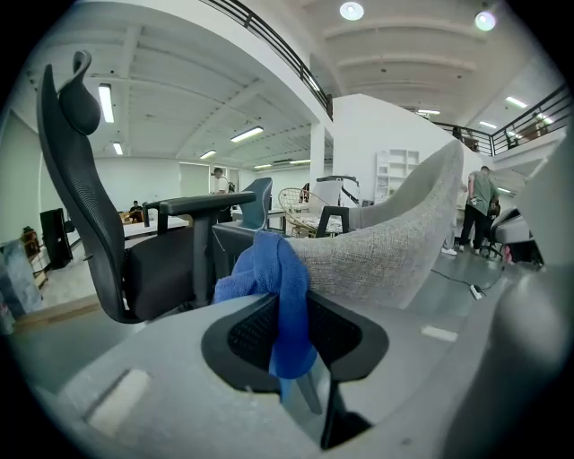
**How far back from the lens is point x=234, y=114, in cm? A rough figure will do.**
244 cm

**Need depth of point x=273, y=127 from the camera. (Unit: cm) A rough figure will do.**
324 cm

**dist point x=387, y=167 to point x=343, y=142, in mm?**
1271 mm

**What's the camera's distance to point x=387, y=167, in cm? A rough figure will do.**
255 cm

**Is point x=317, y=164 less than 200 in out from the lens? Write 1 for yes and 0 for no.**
1

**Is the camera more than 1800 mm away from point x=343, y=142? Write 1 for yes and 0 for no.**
1

